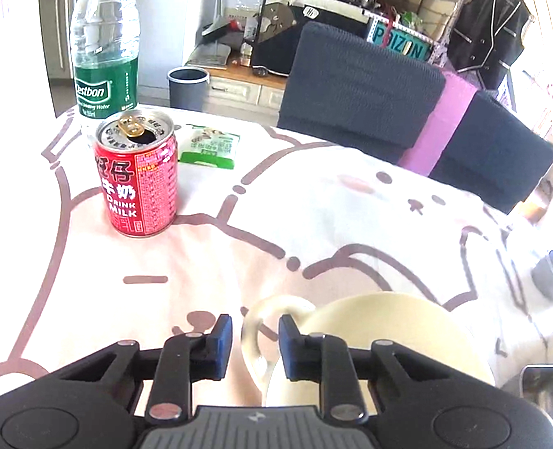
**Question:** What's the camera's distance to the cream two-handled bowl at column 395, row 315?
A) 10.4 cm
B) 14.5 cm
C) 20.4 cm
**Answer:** C

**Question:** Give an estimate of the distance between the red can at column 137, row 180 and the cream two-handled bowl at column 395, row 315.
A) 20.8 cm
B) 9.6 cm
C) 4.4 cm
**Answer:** A

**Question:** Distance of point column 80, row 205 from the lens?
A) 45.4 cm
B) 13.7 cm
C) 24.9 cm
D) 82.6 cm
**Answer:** C

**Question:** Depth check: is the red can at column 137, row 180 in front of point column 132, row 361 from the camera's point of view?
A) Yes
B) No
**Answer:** B

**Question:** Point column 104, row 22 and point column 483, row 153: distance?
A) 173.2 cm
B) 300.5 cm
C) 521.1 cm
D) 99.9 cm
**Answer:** D

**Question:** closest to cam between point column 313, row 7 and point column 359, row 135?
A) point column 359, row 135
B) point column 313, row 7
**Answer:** A

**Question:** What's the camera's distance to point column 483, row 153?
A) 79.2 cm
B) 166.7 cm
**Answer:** A

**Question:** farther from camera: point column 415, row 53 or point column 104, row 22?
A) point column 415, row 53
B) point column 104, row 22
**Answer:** A

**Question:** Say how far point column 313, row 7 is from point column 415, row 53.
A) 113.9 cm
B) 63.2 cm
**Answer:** B

